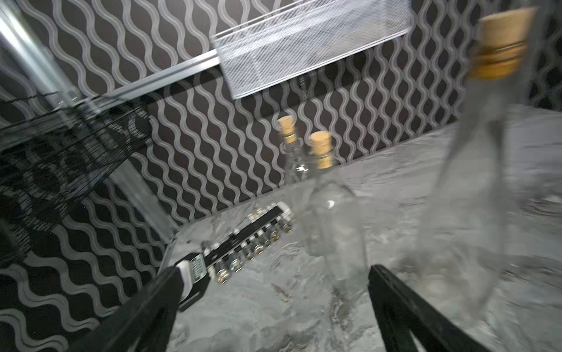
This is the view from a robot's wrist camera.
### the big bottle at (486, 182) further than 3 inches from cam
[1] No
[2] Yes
[2] Yes

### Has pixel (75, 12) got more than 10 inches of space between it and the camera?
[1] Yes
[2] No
[1] Yes

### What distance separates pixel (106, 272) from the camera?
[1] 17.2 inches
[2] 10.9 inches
[1] 17.2 inches

